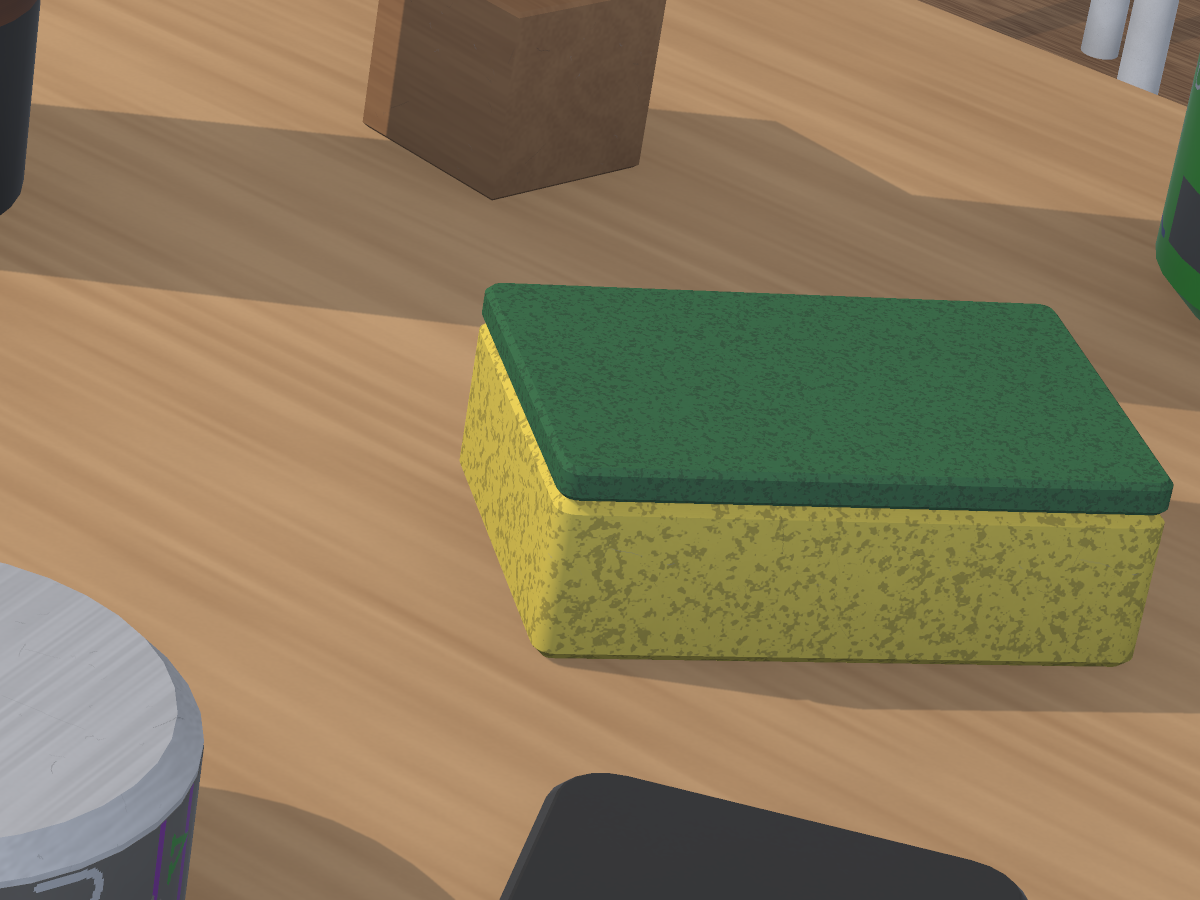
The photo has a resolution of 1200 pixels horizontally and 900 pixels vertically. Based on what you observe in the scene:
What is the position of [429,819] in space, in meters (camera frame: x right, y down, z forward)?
(-0.025, 0.055, 0.621)

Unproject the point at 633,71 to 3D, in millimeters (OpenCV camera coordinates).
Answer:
(7, -75, 834)

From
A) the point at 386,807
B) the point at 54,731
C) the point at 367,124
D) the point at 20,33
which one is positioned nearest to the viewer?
the point at 54,731

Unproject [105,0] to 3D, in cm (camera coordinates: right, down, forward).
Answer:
(-10.4, -9.5, 88.5)

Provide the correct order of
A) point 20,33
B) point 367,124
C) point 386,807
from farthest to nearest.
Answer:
point 367,124 > point 20,33 > point 386,807

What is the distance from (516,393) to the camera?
2.236 feet

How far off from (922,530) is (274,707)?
108mm

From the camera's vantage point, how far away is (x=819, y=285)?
0.81 metres

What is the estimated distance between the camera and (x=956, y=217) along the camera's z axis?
2.789ft

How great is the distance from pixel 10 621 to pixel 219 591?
0.09 metres

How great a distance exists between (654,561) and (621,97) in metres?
0.19

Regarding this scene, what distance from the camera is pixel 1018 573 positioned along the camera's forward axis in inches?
26.69

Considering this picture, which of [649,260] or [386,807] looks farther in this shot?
[649,260]

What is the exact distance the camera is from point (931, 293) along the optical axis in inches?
32.10

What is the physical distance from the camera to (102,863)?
545mm

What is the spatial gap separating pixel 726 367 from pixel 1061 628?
0.228 feet

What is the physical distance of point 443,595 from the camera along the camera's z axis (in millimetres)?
681

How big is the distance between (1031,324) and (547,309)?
0.09m

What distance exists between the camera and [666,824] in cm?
61.4

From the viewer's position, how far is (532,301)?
702 millimetres

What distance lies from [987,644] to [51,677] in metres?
0.18
